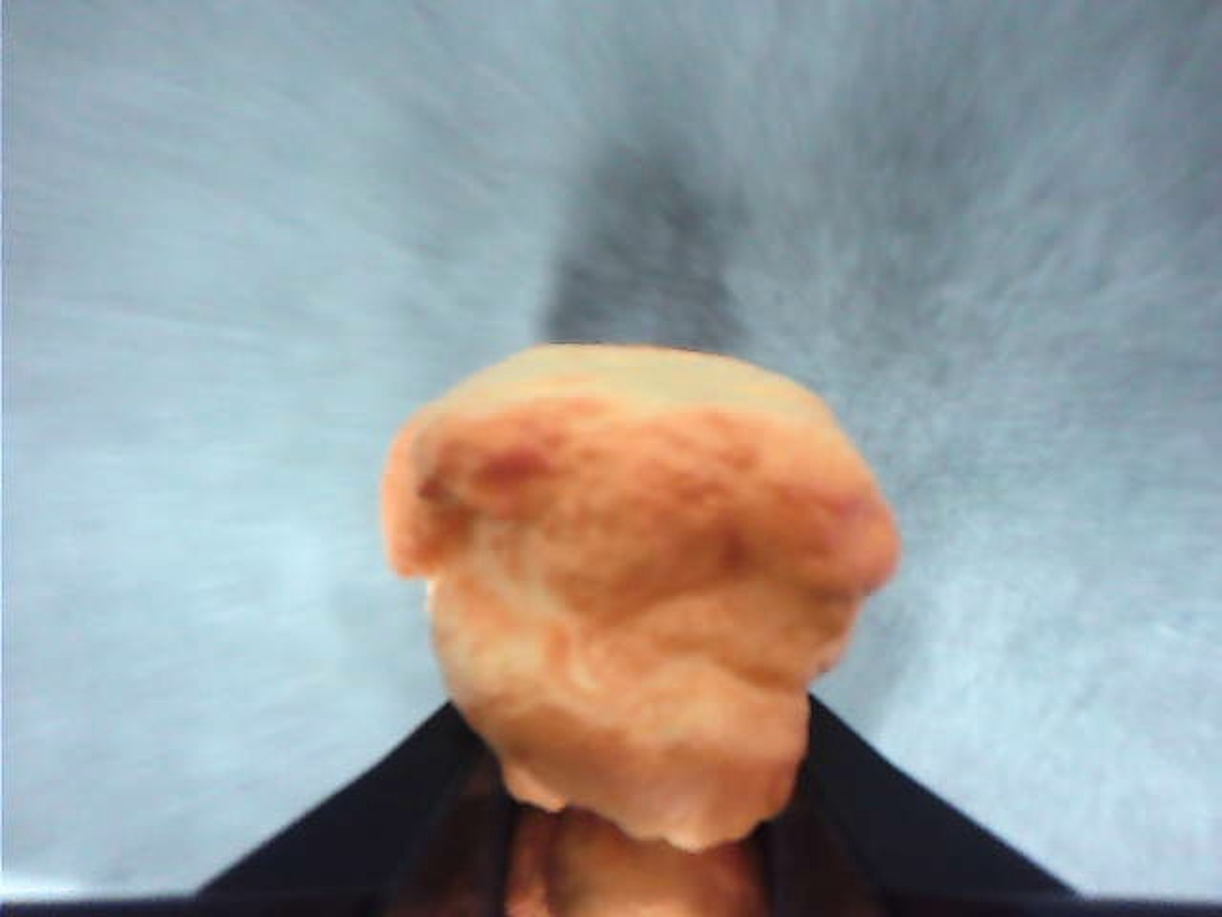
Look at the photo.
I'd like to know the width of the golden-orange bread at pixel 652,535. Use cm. 4.4
